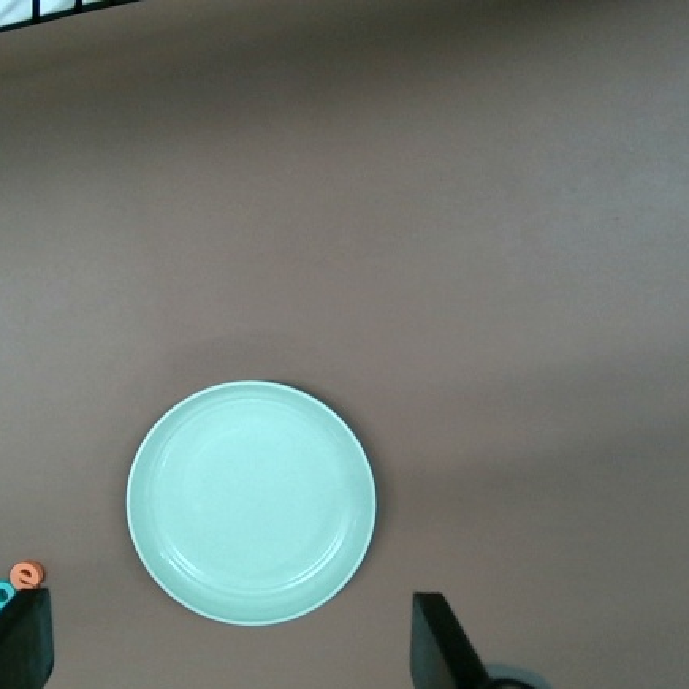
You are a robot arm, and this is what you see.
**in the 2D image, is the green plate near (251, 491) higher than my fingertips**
Yes.

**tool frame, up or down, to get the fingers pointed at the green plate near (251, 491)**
The gripper should go down.

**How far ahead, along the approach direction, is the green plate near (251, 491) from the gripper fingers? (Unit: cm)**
Something like 33.8 centimeters.

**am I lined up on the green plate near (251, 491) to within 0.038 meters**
No.

